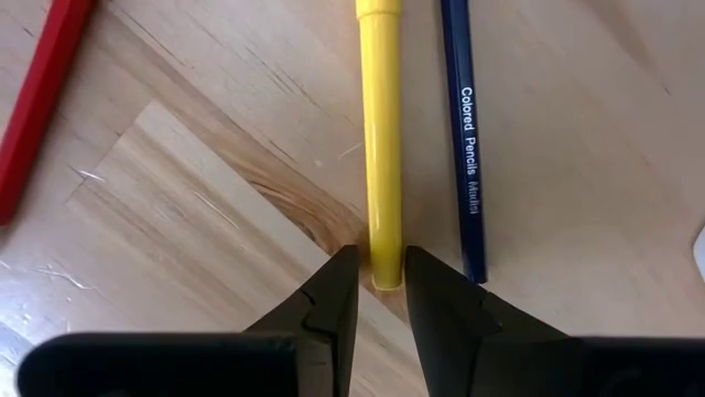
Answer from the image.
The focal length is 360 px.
- move needed by the fingertips to reach the red pencil at (39, 105), gripper frame
In millimeters, please. Just the number. Use signs: + is right and down and forward.
= [-99, -47, +6]
- In the left-right direction, how far is the yellow pen at (380, 131) from the fingers, in millimeters? Just the number. Count right as positive.
= -3
- If the end effector should aim straight at the dark blue coloured pencil at (467, 165), what in-plane move is needed, in millimeters? Just the number. Use signs: + is right and down.
= [+22, -30]
